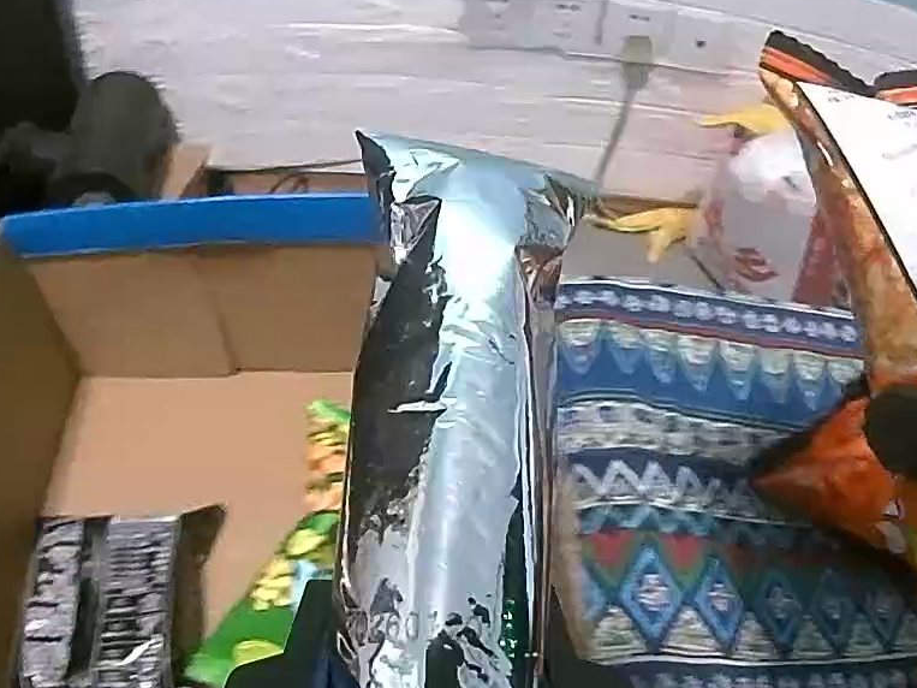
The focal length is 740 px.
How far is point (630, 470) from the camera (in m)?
0.325
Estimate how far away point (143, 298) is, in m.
0.328
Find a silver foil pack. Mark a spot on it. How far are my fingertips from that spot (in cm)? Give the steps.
Where the fingertips would meet: pixel (422, 604), depth ≈ 13.1 cm
Silver foil pack: pixel (444, 521), depth ≈ 9.7 cm
Ahead = object depth − fingertip depth = 9.7 − 13.1 = -3.4 cm
Right of the fingertips ≈ 0.3 cm
Down from the fingertips ≈ -2.0 cm
Straight-line distance = √(ahead² + right² + down²) = √((-3.4)² + 0.3² + (-2.0)²) = 4.0 cm
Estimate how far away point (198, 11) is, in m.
0.786
